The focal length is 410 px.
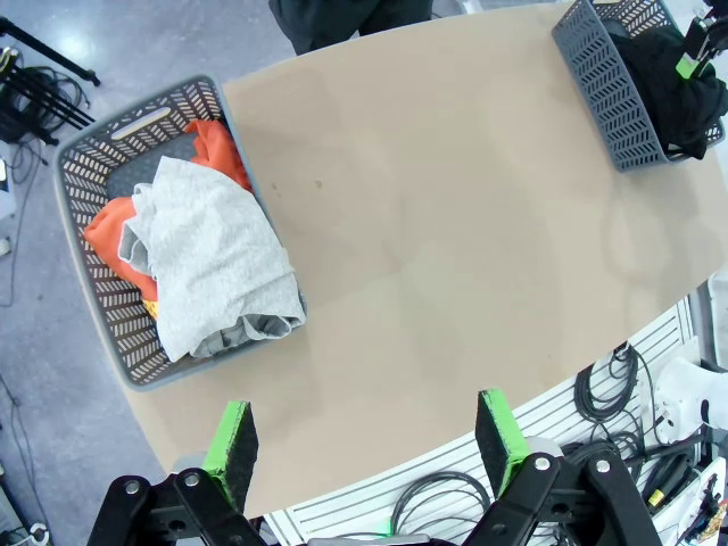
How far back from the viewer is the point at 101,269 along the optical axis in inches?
16.58

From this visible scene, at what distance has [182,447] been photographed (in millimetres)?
522

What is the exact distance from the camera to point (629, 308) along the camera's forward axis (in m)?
0.591

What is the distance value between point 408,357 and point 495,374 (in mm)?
135

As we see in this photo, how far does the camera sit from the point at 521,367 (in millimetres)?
571

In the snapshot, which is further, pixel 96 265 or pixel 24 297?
pixel 24 297

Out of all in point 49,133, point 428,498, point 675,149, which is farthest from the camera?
point 49,133

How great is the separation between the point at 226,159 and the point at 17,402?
1770 millimetres

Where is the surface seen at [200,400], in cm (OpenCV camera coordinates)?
(-22.5, 17.5, 52.5)

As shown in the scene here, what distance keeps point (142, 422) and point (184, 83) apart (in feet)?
1.515

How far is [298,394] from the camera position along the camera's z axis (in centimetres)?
53.9

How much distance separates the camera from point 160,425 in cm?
51.9

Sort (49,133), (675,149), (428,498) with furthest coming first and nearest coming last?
(49,133), (428,498), (675,149)

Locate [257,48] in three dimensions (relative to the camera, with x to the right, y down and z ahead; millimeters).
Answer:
(-402, -876, 1383)

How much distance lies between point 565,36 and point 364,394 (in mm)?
652

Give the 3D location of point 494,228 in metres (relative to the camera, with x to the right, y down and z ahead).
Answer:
(0.188, -0.067, 0.561)

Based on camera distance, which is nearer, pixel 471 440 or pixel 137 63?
pixel 471 440

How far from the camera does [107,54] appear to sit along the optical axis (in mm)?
1314

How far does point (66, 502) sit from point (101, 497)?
23.9cm

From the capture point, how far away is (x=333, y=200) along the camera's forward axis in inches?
21.15

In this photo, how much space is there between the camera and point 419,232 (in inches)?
21.64

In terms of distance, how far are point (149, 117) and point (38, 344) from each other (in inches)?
57.60

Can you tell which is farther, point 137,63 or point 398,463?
point 137,63
